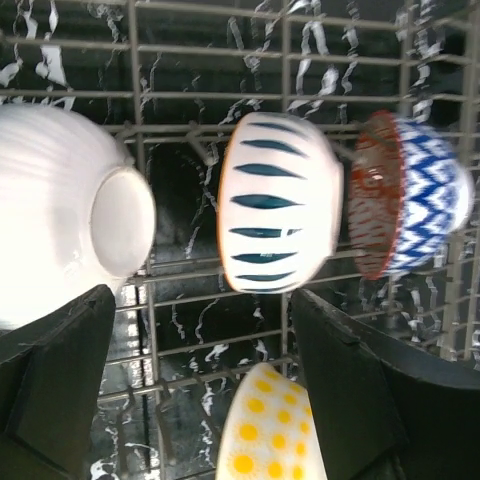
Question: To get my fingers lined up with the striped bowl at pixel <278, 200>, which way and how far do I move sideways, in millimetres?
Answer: Right 35 mm

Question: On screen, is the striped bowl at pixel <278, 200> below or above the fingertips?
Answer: Above

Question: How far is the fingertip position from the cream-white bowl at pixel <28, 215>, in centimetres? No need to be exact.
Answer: 8 cm

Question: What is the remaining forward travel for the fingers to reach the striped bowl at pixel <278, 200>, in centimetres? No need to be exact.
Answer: 6 cm

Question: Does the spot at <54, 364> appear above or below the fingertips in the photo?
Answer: Below

